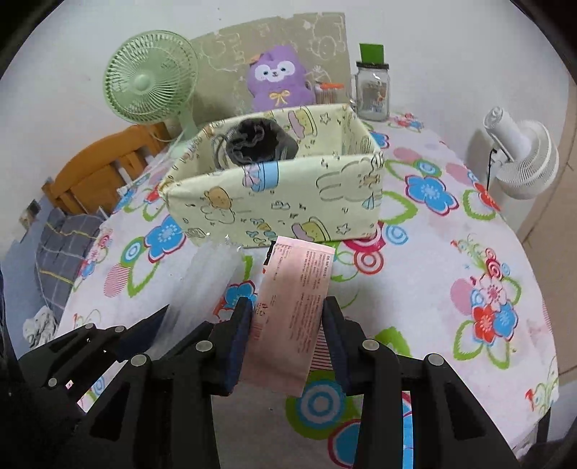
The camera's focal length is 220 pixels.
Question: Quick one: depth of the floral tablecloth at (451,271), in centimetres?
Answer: 17.9 centimetres

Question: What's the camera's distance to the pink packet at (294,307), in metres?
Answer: 0.118 metres

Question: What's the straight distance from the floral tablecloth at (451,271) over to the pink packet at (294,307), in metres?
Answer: 0.173 metres

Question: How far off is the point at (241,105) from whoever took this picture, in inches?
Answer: 20.5 inches

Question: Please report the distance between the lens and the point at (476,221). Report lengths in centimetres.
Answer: 20.8 centimetres

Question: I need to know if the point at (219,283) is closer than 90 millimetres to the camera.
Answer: No

